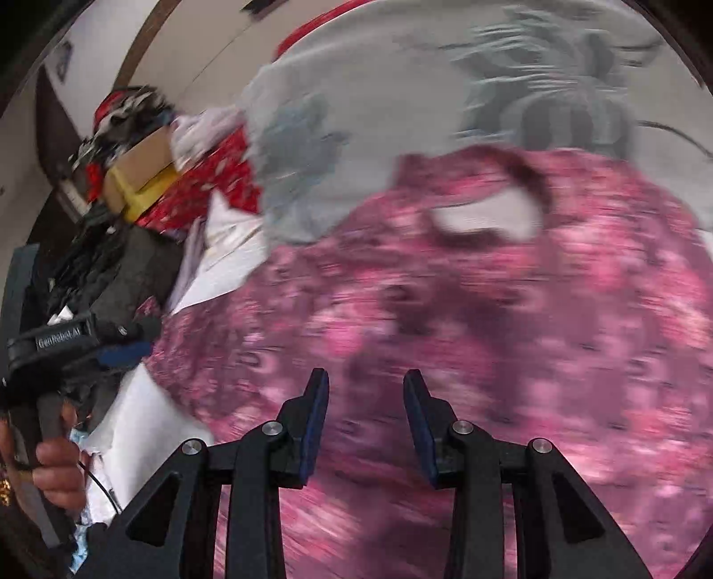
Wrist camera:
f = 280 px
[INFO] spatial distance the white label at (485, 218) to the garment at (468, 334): 82 mm
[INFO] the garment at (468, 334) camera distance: 149 mm
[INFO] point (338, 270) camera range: 233 mm
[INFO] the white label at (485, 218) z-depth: 168 mm
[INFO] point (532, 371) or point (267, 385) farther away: point (267, 385)
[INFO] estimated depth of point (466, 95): 150 mm
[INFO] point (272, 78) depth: 221 mm
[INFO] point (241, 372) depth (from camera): 212 mm
